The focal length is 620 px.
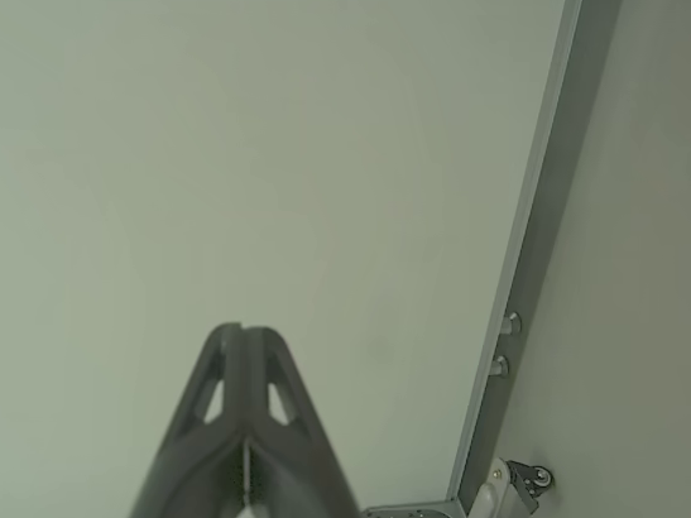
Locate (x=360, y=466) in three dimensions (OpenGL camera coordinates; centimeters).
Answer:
(2.4, -36.1, -108.0)

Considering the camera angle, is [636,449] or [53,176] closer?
[53,176]

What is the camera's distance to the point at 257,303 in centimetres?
87.1

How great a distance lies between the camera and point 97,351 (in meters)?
0.847

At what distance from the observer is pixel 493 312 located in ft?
3.195

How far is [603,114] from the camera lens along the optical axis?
2.741 ft

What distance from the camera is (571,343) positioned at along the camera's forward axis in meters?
0.917

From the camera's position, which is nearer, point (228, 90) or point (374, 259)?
point (228, 90)

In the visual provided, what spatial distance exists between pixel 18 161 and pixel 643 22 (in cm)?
72.8

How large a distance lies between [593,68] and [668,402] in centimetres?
40.5

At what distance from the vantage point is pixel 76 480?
955 millimetres

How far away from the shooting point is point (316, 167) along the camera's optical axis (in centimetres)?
79.3

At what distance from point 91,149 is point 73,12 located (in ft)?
0.507

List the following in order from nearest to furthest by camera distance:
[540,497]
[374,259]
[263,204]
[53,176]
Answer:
[53,176], [263,204], [374,259], [540,497]

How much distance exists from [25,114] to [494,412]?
87.9cm

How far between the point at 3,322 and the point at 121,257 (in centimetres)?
19.9

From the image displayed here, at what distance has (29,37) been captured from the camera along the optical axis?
2.097ft

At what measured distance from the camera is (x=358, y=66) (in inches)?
29.36

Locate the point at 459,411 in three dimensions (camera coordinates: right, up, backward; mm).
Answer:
(182, -253, -1062)

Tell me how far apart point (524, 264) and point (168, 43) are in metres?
0.630

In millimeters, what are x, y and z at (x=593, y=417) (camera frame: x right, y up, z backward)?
(320, -211, -880)

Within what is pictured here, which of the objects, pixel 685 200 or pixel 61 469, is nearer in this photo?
pixel 685 200

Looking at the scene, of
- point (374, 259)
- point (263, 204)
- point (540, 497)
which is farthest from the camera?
point (540, 497)
